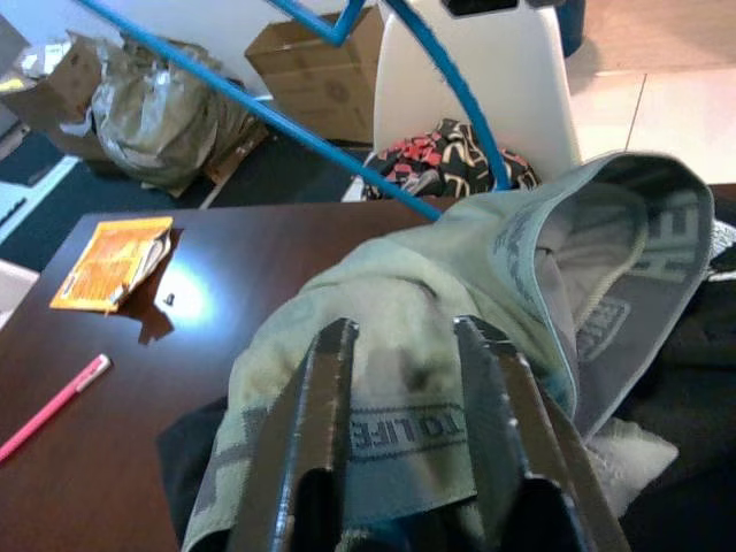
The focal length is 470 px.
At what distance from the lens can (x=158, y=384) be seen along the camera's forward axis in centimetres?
41.8

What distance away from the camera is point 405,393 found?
12.8 centimetres

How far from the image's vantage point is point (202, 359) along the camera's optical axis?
41.6 cm

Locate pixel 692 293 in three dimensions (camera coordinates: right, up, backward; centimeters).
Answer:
(11.1, -0.7, -16.2)

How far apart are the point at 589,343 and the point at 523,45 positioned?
1.557ft

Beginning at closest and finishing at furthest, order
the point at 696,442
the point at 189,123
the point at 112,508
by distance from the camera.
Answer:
1. the point at 696,442
2. the point at 112,508
3. the point at 189,123

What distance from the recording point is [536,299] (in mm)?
131

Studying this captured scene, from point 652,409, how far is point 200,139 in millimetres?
1526

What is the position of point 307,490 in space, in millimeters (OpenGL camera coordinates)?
(-9, -30, -64)

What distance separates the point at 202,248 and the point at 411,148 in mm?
359

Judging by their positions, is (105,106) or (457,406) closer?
(457,406)

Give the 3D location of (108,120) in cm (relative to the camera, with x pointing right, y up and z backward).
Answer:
(-80.4, 46.2, -139.6)

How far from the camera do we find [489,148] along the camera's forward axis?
254 mm

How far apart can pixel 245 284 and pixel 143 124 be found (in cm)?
116.4

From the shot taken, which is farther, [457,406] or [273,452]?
[457,406]

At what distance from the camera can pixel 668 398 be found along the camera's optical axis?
0.150m

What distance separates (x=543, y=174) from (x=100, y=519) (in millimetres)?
662

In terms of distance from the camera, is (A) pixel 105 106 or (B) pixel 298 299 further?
(A) pixel 105 106

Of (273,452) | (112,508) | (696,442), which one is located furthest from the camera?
(112,508)

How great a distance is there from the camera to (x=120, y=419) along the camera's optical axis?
41.2 centimetres

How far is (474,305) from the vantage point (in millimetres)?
143

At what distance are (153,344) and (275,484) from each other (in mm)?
439

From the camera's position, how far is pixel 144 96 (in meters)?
1.430
